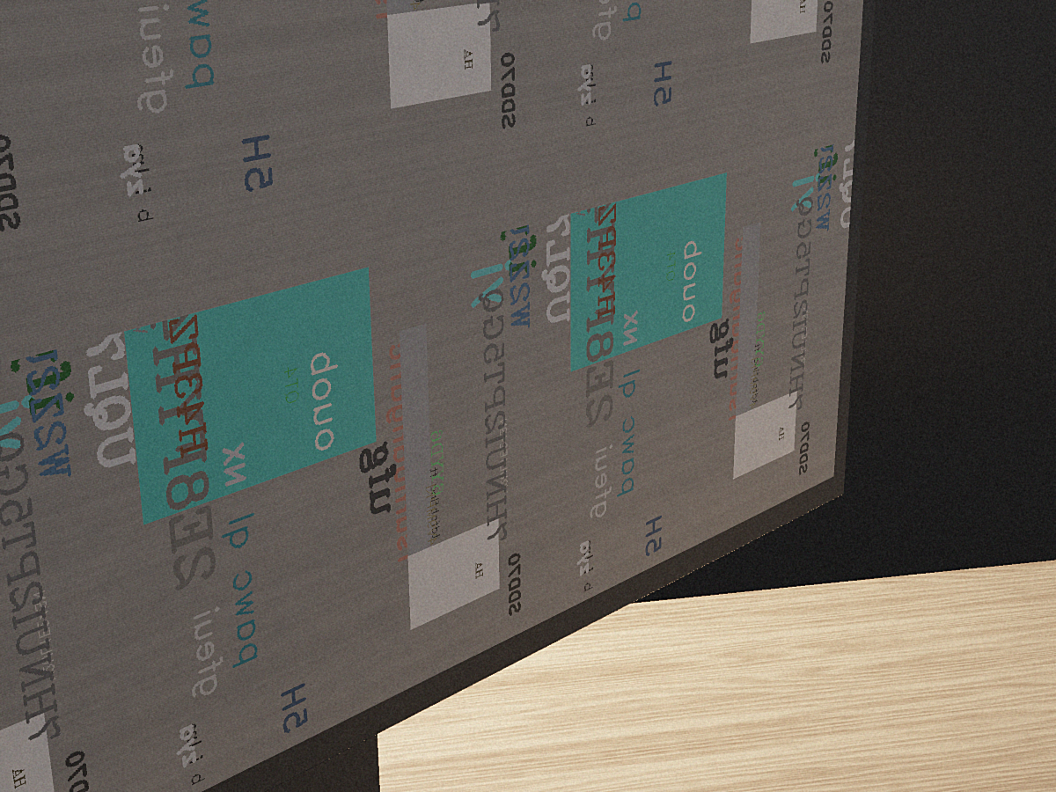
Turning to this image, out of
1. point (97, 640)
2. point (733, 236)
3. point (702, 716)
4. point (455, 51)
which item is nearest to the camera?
point (97, 640)

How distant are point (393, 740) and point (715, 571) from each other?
445 mm

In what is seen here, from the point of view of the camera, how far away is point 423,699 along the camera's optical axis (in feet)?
1.745

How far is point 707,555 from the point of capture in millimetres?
630

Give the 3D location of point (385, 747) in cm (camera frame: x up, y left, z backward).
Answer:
(-16.3, 6.6, -75.6)

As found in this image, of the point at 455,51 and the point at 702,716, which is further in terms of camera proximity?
the point at 702,716

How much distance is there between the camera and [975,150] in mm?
1088

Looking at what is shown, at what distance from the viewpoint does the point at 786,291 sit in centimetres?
62.4

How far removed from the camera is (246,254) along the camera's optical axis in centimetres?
43.7

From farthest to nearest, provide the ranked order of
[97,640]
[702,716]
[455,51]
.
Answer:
[702,716] → [455,51] → [97,640]

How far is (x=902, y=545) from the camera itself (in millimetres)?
1183

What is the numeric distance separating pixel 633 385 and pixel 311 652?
0.153 m

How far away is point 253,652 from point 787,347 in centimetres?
26.0

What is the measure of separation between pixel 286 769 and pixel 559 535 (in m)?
0.126

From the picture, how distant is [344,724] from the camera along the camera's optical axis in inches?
20.00

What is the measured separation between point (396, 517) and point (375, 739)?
82 millimetres

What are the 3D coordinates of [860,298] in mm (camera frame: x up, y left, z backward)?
(66, -226, -1108)

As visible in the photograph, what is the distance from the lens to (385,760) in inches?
29.36

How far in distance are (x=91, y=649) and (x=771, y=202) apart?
0.991ft

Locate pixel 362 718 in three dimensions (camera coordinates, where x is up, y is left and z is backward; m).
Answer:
(-0.102, 0.052, -0.513)

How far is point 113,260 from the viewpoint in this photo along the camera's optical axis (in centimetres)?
40.7
